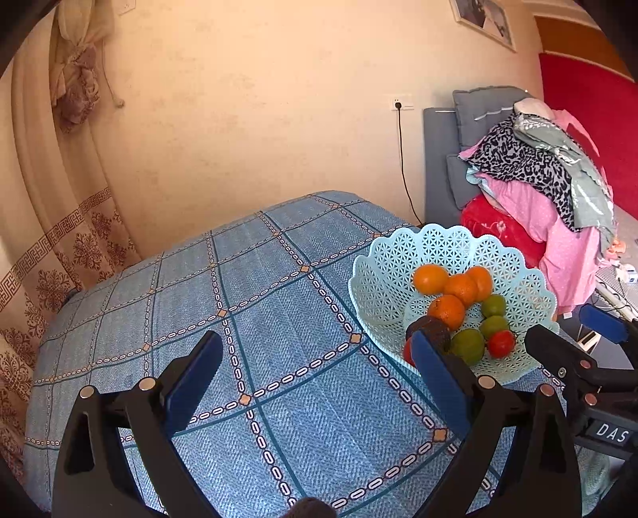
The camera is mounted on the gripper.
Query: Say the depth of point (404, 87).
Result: ~1.057 metres
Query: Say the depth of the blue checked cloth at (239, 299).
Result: ~0.316 metres
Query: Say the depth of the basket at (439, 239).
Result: ~0.280 metres
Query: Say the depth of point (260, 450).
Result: ~0.159 metres
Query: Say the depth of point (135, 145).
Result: ~0.753 metres
